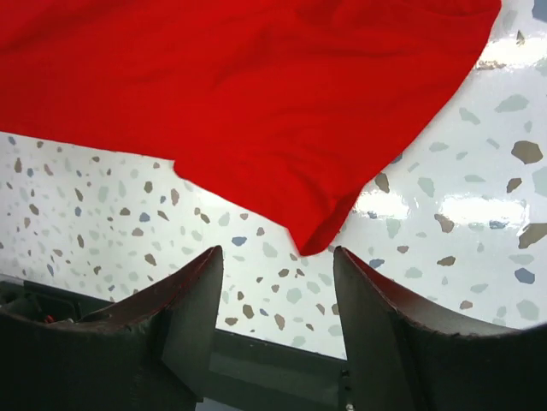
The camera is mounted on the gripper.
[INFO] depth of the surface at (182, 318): 8.5 centimeters
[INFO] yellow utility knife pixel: yellow utility knife not found
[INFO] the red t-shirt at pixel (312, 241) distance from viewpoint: 33.5 centimeters
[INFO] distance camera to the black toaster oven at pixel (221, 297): not in view
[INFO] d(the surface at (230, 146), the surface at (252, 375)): 28.0 centimeters
